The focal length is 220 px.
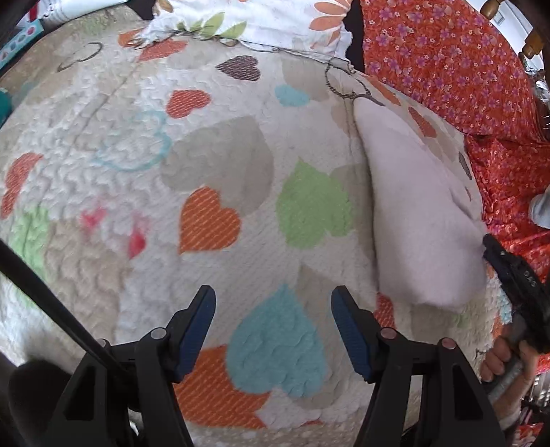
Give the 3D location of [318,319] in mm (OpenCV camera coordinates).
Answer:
(37, 80, 169)

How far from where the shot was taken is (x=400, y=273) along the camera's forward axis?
16.8cm

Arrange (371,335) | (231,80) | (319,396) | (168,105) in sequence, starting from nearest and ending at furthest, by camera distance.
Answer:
(371,335), (319,396), (168,105), (231,80)

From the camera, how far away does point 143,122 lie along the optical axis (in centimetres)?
20.6

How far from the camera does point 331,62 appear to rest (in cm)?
34.1

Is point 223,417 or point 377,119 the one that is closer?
point 223,417

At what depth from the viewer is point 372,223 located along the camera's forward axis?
0.223m

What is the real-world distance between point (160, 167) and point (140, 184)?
0.027 meters

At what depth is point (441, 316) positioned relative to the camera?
210 mm

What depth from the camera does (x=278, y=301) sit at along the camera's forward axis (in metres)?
0.168

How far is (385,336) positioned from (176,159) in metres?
0.219

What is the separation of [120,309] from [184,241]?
7.9 cm

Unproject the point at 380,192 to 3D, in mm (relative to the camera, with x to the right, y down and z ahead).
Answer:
(110, -33, 210)

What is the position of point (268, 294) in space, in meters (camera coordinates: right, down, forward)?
(-0.005, 0.056, 0.169)

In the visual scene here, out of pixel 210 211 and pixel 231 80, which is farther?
pixel 231 80

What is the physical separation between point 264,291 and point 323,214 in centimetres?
9.3

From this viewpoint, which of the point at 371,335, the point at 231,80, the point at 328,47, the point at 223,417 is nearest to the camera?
the point at 371,335

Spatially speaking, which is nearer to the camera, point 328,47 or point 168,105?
point 168,105

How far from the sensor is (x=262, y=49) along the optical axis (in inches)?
12.15

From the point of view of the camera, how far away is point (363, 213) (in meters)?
0.224

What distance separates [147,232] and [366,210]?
8.56 inches

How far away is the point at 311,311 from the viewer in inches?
6.71

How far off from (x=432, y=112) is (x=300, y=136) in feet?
1.591
